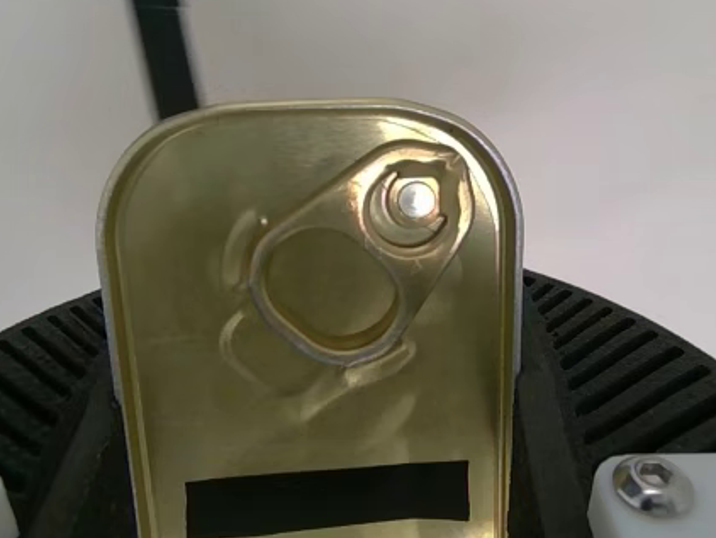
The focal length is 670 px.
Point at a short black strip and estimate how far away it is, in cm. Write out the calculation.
Pixel: (328, 503)
Opposite edges: (186, 512), (466, 488)
Apparent size = sqrt((466 - 186)^2 + (512 - 488)^2) = 281 px
Actual size ≈ 3.8 cm
Distance = focal length * actual size / apparent size = 670 * 3.8 / 281 = 9.1 cm
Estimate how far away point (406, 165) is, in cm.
8.4
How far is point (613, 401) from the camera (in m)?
0.083
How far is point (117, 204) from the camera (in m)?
0.082
